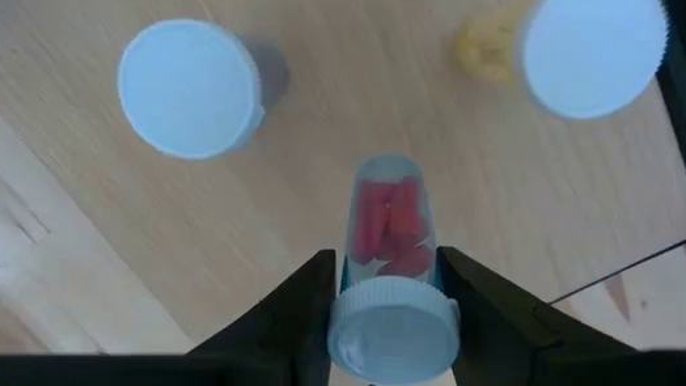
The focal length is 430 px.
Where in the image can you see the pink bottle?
[389, 271]

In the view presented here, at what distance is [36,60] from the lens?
0.448ft

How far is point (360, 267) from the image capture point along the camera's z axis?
0.324ft

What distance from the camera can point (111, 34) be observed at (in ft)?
0.440

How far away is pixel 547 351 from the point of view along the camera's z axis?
5.8 cm

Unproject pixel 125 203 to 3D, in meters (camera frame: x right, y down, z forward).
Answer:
(-0.079, 0.004, 0.153)

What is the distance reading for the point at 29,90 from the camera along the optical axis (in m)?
0.140

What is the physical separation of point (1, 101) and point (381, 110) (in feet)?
0.419

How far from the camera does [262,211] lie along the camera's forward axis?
0.508 ft

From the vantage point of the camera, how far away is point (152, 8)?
13.2cm

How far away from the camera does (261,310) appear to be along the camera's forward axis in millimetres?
71

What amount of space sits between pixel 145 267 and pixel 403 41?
0.125 m

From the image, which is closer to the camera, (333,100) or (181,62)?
(181,62)

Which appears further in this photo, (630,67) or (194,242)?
(194,242)

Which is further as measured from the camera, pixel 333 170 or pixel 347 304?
pixel 333 170

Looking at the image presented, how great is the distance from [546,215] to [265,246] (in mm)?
105

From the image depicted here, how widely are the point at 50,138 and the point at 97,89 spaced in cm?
2.5

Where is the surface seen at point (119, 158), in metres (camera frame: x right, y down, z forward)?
(-0.078, -0.012, 0.148)
